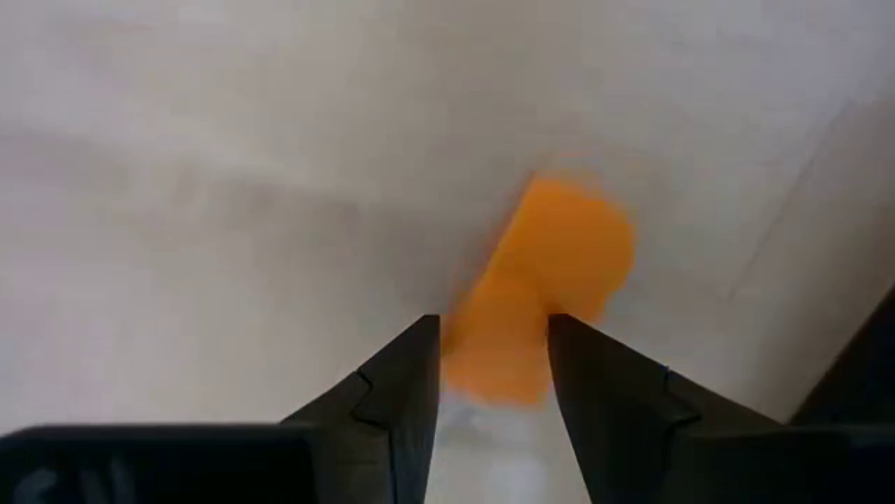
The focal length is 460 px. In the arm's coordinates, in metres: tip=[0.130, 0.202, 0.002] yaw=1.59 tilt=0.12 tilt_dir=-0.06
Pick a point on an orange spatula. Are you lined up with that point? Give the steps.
Orange spatula: at (561, 261)
Spot straight below the gripper: (491, 317)
Offset right in the image ~ 0.016 m
Offset up in the image ~ 0.016 m
Image right, in the arm's axes = (cos(yaw), sin(yaw)) = (cos(1.59), sin(1.59)) = (-0.019, 1.000)
Image up, in the arm's axes = (-sin(yaw), cos(yaw)) = (-1.000, -0.019)
Move = offset right * image right + offset up * image up = 0.016 * (-0.019, 1.000) + 0.016 * (-1.000, -0.019) = (-0.016, 0.016) m
New position = tip + move = (0.130, 0.202) + (-0.016, 0.016) = (0.114, 0.218) m
Length of the move = sqrt((-0.016)**2 + 0.016**2) = 0.023 m
Lined up (within 0.02 m)? 0.023 >= 0.02, so no
